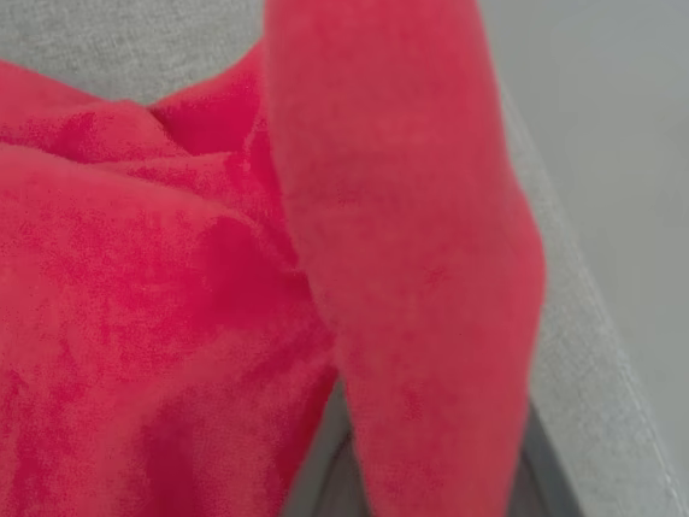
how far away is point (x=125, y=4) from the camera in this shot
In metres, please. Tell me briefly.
In this image, the depth of point (x=125, y=4) is roughly 0.207m.
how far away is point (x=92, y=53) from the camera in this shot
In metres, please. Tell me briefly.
In this image, the depth of point (x=92, y=53) is roughly 0.199m.
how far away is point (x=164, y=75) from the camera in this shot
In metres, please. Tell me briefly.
In this image, the depth of point (x=164, y=75) is roughly 0.201m.
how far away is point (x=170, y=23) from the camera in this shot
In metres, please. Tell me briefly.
In this image, the depth of point (x=170, y=23) is roughly 0.207m.
